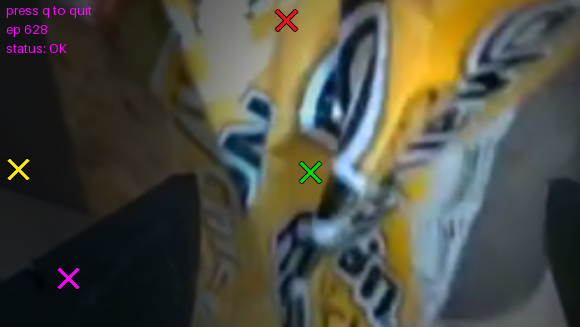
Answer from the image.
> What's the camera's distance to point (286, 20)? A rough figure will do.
about 10 centimeters
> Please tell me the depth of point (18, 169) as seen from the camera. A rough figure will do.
about 20 centimeters
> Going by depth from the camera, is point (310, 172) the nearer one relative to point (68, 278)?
no
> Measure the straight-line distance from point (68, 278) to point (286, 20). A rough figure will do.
about 5 centimeters
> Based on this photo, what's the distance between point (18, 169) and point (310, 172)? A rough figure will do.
about 13 centimeters
